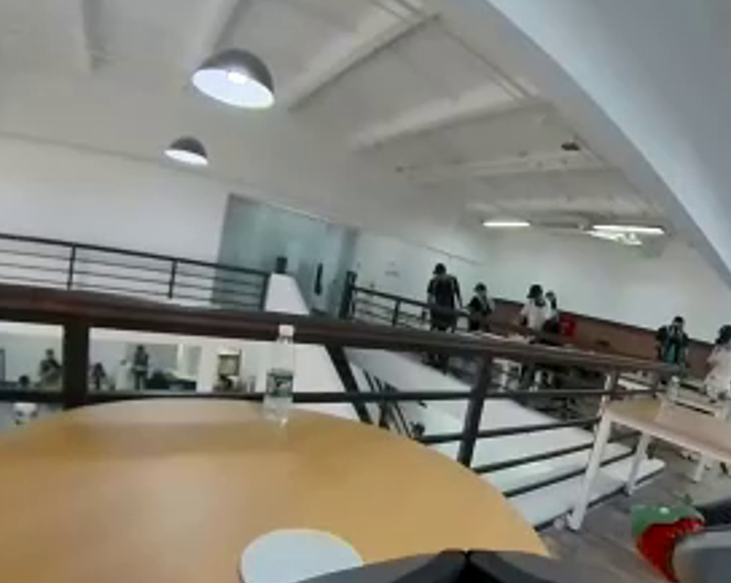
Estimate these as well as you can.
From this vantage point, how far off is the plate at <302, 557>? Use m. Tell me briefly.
Looks like 0.46 m.

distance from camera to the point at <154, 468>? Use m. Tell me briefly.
0.64 m or so.

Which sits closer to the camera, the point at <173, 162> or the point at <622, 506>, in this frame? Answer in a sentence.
It's the point at <622, 506>.

